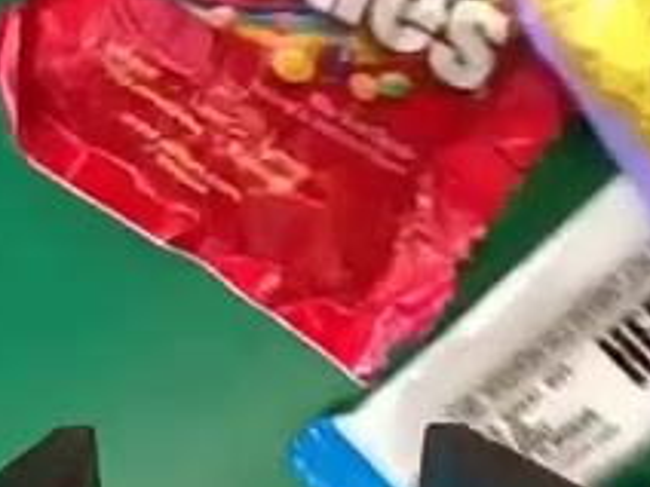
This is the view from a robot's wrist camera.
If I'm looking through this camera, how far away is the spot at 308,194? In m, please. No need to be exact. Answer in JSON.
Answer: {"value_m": 0.14}
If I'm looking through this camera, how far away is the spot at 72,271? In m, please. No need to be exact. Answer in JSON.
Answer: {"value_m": 0.16}
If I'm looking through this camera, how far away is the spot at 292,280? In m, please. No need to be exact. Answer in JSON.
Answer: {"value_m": 0.15}
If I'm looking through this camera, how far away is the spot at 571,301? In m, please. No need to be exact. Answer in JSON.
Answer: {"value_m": 0.13}
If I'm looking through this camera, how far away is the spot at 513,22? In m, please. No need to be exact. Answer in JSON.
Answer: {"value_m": 0.13}
